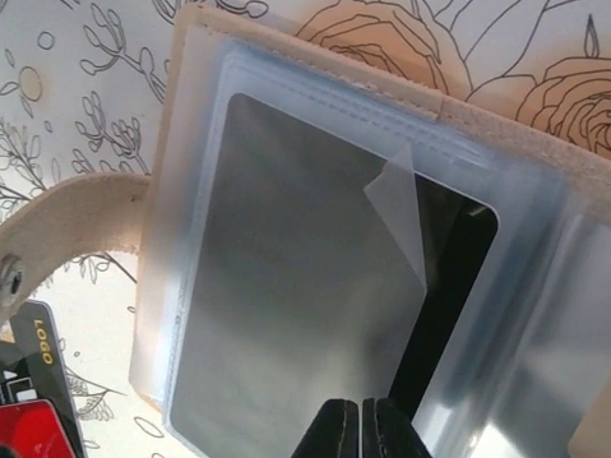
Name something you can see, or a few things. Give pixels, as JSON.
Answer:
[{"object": "red card", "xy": [24, 453]}]

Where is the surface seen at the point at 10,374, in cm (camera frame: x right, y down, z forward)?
(-10.0, 5.0, 19.6)

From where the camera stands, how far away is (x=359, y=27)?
9.7 centimetres

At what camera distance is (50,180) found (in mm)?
156

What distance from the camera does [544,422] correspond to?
8.7cm

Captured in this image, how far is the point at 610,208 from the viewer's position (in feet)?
0.250

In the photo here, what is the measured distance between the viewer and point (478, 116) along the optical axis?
8.7cm

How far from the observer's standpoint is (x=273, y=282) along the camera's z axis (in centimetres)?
10.6

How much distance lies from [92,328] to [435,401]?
0.109 metres

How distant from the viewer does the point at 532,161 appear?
0.261 feet

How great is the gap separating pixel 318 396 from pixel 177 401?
44mm

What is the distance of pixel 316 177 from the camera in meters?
0.095

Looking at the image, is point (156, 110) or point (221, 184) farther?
point (156, 110)

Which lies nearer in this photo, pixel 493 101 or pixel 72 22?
pixel 493 101

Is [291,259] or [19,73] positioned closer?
[291,259]

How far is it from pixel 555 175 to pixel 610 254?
1.4 centimetres

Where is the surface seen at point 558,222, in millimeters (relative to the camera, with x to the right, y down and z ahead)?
(38, -1, 80)

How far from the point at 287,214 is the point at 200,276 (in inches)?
1.13
